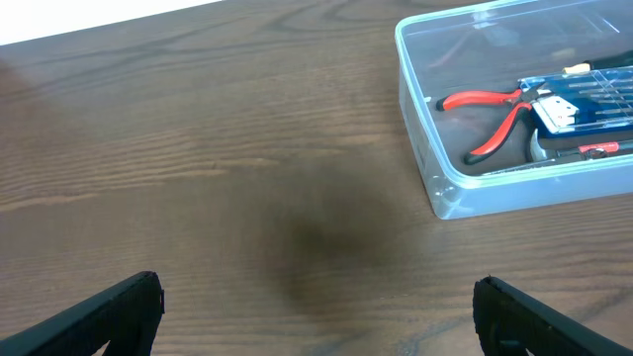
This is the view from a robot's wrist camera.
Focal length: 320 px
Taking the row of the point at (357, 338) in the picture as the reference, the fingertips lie above it.
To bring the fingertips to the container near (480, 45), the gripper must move 16.9 centimetres right, 5.0 centimetres up and 29.2 centimetres forward.
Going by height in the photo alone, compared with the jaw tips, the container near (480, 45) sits higher.
